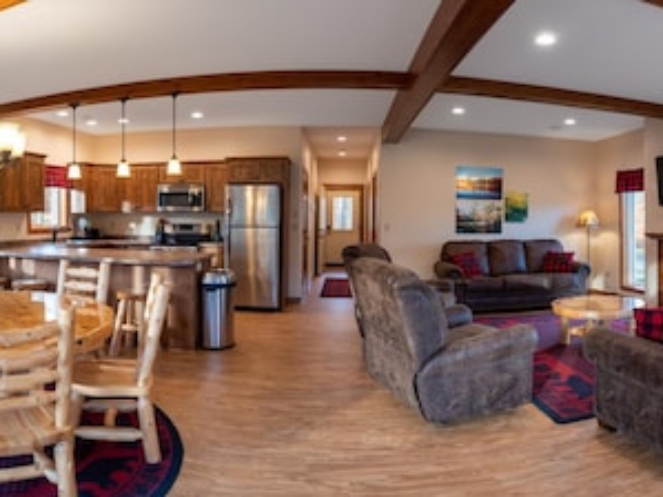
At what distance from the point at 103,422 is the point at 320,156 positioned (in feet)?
29.5

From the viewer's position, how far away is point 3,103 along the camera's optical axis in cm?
623

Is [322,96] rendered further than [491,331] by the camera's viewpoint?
Yes

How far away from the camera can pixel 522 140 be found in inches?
332

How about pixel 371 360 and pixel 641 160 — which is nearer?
pixel 371 360

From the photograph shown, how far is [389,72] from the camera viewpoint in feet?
16.7

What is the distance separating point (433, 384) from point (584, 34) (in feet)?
8.67

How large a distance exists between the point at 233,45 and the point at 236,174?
3396 millimetres

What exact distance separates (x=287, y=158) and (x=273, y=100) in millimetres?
1369

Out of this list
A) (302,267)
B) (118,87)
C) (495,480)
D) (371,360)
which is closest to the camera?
(495,480)

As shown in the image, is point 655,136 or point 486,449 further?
point 655,136

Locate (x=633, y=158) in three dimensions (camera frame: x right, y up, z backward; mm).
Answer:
(4079, 1211, -8009)

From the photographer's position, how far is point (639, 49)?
14.6 feet

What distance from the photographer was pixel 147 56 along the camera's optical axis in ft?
15.2

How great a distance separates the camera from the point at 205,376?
14.4 feet

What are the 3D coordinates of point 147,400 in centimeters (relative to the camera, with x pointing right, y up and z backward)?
(-86, -72, -287)

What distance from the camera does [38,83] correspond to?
17.9 ft

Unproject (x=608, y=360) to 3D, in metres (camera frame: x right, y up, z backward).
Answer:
(1.48, -0.60, -3.16)

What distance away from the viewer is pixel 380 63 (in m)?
4.82

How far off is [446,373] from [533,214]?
5.76m

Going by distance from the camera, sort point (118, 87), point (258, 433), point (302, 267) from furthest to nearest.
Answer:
point (302, 267), point (118, 87), point (258, 433)

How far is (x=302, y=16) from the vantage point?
12.5 feet

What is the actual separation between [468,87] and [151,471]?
158 inches
